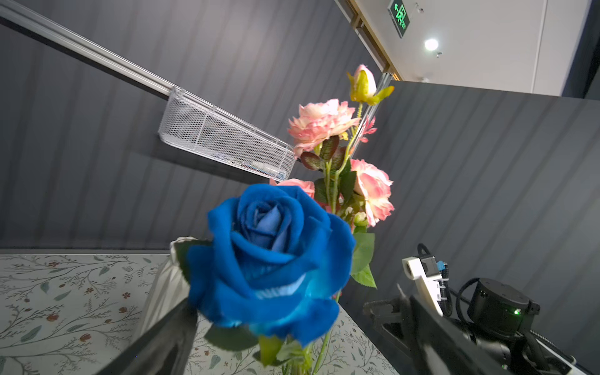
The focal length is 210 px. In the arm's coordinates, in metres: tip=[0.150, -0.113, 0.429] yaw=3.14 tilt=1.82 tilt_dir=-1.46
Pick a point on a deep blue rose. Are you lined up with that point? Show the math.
Deep blue rose: at (272, 256)
Going straight down, the gripper lands at: (298, 309)
Gap right in the picture ≈ -0.021 m
Gap up in the picture ≈ -0.012 m, after correcting for the viewing angle (in raw pixels, the point is above the landing spot)
Picture right, in the arm's axes = (cos(yaw), sin(yaw)) = (cos(3.14), sin(3.14)) = (-1.000, 0.002)
Picture up, in the arm's axes = (-sin(yaw), cos(yaw)) = (-0.002, -1.000)
Move = gap right × picture right + gap up × picture up = -0.021 × (-1.000, 0.002) + (-0.012) × (-0.002, -1.000) = (0.021, 0.012) m
Target = tip + move = (0.150, -0.113) + (0.021, 0.012) = (0.171, -0.101) m
Length of the move = √(0.021² + 0.012²) = 0.024 m
Lined up (within 0.02 m)? 0.024 ≥ 0.02, so no
